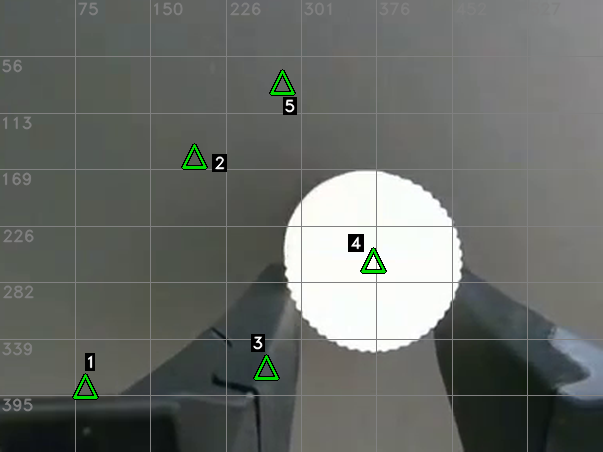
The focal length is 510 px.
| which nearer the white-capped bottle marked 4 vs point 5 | the white-capped bottle marked 4 |
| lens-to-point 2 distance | 15 cm |
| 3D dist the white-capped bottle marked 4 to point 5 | 8 cm |
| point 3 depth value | 7 cm |
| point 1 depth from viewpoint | 15 cm |
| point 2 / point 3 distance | 9 cm |
